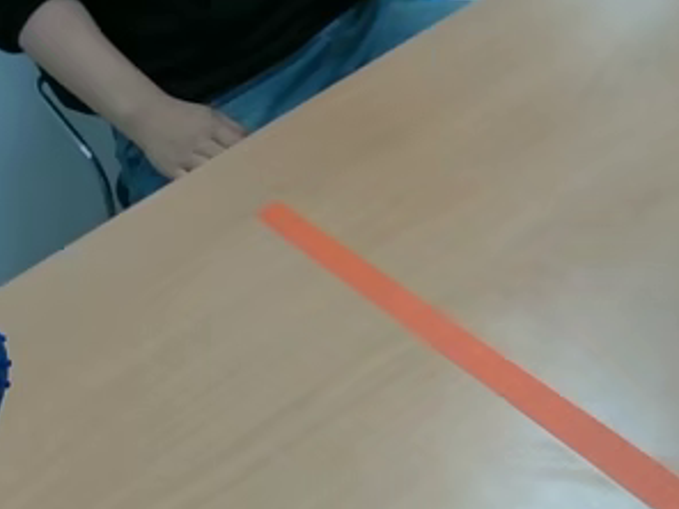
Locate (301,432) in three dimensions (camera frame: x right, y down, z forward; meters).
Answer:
(-0.020, 0.091, 0.458)

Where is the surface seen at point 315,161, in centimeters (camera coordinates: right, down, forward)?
(-1.8, -6.6, 65.5)

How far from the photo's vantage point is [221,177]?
0.671 meters

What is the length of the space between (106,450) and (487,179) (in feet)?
0.947

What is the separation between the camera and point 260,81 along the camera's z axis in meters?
1.007

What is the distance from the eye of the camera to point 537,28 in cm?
72.1

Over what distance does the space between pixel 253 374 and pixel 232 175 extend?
0.211 metres

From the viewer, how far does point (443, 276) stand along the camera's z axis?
0.525 meters

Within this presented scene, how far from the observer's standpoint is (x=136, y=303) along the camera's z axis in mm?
575

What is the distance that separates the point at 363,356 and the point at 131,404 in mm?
135

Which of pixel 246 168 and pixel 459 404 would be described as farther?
pixel 246 168

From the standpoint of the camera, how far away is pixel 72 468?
478 mm

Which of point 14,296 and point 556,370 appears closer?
point 556,370

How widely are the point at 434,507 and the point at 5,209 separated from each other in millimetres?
822

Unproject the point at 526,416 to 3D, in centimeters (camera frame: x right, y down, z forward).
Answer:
(8.9, 7.8, 43.2)

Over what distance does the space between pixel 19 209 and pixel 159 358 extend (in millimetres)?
639

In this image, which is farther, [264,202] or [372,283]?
[264,202]

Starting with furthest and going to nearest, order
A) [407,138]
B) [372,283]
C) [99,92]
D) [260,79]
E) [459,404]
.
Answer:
[260,79]
[99,92]
[407,138]
[372,283]
[459,404]

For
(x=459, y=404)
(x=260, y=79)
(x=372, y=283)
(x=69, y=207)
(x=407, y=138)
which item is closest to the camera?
(x=459, y=404)

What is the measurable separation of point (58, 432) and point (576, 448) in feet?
0.928

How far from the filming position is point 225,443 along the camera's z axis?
46.5 centimetres

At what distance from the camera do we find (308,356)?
50.1 cm

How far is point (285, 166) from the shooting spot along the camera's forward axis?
660 millimetres
